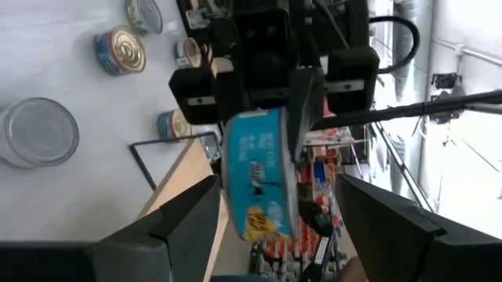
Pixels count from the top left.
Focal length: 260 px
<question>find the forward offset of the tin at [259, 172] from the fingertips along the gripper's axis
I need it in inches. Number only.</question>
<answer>0.9</answer>
